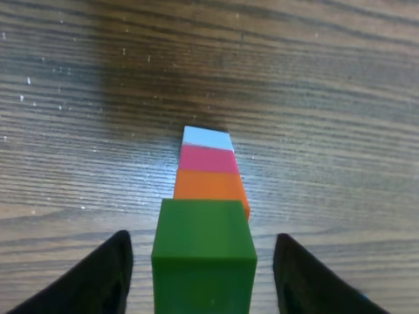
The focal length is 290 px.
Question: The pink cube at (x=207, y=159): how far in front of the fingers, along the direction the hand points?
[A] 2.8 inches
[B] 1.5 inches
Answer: [B] 1.5 inches

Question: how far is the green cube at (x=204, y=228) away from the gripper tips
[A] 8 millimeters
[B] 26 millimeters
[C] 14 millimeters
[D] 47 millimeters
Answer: [B] 26 millimeters

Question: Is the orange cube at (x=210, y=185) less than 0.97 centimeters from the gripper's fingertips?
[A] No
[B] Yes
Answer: [A] No

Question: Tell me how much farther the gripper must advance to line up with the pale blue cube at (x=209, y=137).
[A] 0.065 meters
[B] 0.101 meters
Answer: [A] 0.065 meters

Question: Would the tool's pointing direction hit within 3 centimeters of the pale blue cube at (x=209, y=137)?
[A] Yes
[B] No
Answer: [A] Yes

